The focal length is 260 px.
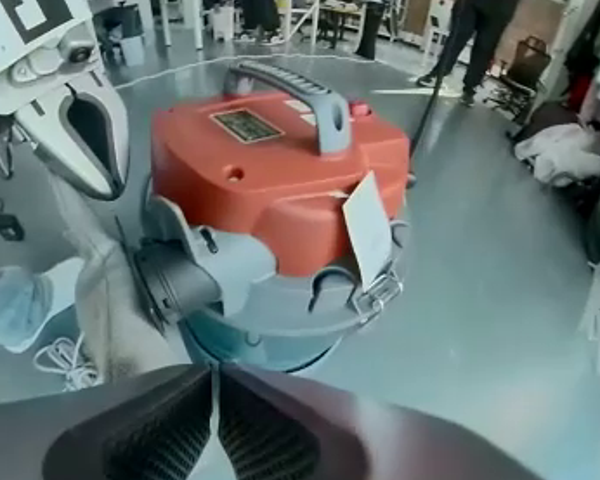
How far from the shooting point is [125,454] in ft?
0.167

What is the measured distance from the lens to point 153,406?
6.6 cm

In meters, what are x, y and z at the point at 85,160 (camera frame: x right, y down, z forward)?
(-0.158, -0.062, 0.149)

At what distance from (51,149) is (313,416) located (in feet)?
0.719

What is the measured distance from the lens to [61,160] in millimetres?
133

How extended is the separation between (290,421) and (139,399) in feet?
0.155

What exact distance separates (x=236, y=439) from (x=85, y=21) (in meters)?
0.277

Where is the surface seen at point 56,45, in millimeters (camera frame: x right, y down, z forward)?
(-160, -143, 105)

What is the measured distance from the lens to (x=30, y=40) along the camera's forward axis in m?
0.082

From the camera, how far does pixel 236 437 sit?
90mm

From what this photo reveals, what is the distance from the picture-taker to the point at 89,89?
0.493ft

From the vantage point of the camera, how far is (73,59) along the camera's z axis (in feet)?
0.400

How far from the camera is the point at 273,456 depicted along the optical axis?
7.3cm

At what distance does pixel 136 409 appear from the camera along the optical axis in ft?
0.199

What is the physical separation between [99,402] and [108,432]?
0.042 feet

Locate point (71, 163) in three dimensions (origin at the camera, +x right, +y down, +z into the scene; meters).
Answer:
(-0.163, -0.058, 0.140)
